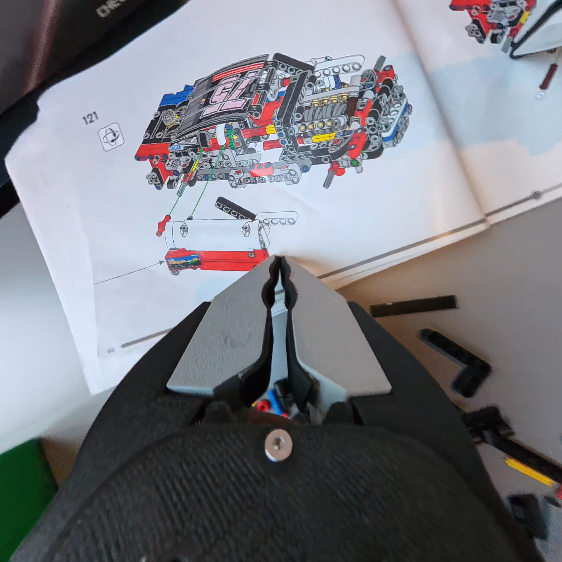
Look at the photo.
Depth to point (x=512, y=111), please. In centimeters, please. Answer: 13.4 cm, roughly.
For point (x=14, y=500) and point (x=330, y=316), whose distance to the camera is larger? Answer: Looks like point (x=14, y=500).
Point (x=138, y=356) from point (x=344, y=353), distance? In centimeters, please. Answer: About 15.7 cm.
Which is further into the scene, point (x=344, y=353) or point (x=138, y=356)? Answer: Point (x=138, y=356), by depth.
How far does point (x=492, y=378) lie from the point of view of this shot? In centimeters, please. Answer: It's about 14.1 cm away.
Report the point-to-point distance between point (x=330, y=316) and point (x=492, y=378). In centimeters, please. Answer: It's about 12.8 cm.
